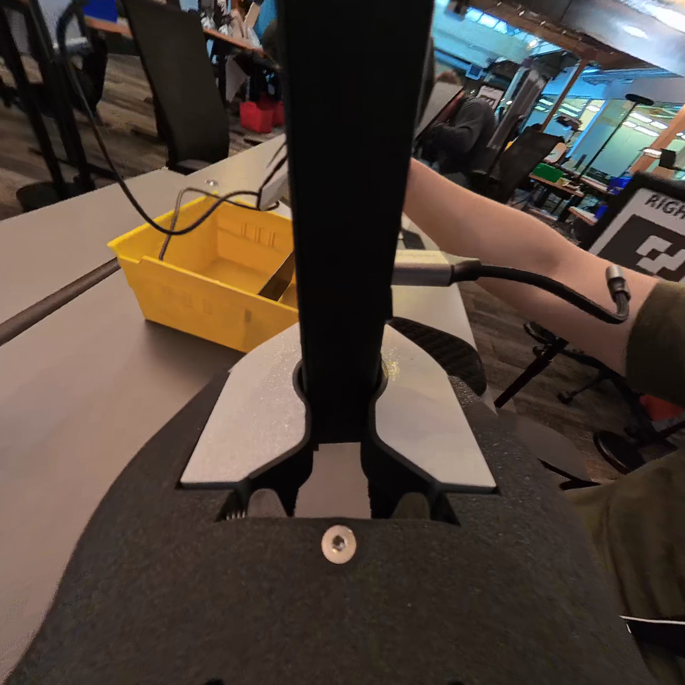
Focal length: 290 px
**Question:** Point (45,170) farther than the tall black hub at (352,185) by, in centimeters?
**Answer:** 177.9

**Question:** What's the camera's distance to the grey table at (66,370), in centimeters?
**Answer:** 28.4

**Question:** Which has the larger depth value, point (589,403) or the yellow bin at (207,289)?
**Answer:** point (589,403)

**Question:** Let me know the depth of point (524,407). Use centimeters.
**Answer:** 155.3

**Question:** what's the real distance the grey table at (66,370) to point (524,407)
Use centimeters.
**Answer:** 181.6

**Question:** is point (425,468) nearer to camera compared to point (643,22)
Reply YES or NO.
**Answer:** YES

